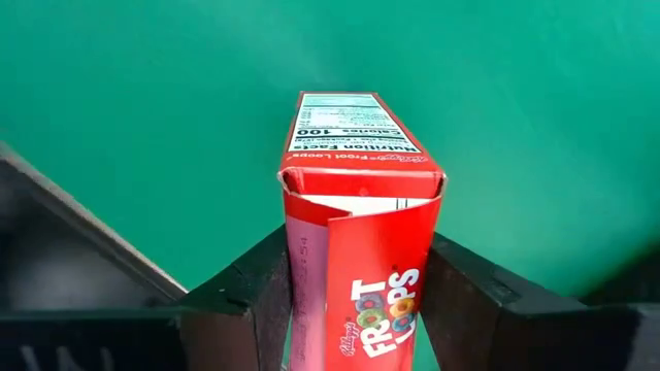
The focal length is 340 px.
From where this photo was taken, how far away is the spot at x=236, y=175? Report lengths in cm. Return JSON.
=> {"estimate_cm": 22.4}
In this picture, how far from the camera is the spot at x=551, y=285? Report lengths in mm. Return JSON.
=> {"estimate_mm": 222}
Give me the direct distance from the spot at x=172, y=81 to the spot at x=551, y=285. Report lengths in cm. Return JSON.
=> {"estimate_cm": 28.1}
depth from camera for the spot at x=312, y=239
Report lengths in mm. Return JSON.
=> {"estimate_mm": 77}
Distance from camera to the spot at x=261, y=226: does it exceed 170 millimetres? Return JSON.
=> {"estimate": true}
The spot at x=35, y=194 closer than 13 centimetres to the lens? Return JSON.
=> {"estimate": false}
